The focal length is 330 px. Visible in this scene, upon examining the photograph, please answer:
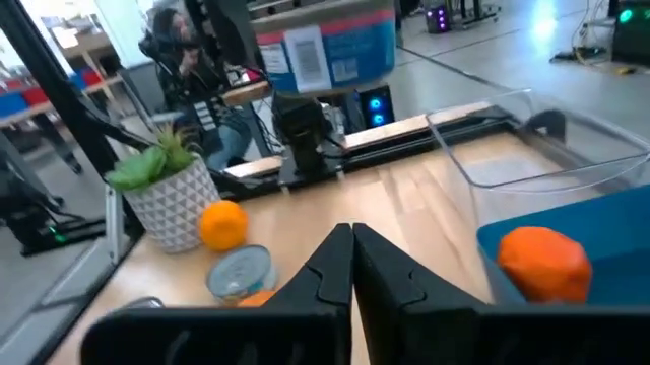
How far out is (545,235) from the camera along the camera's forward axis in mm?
273

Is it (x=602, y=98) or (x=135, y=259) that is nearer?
(x=135, y=259)

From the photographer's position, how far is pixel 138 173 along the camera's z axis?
492 millimetres

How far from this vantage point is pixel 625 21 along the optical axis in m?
2.649

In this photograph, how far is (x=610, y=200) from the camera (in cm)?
30.1

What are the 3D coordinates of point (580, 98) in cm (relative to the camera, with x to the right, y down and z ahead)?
(185.6, -58.7, 235.8)

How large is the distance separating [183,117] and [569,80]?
2.994m

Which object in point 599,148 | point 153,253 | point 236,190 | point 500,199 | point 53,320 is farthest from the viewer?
point 236,190

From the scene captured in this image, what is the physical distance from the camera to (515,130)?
564mm

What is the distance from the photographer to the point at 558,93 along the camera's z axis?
2548 mm

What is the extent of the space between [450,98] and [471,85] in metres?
0.353

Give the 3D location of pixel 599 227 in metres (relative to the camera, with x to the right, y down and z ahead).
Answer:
(0.263, 0.045, 0.311)

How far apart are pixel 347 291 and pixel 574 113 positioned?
510 millimetres

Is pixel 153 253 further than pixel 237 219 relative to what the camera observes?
Yes

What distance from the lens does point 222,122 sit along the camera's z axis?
6.669 ft

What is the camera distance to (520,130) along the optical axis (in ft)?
1.802

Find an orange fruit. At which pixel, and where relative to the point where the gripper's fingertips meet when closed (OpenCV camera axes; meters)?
[545,261], offset (0.165, 0.046, 0.149)

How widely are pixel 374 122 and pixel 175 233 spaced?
2116 mm
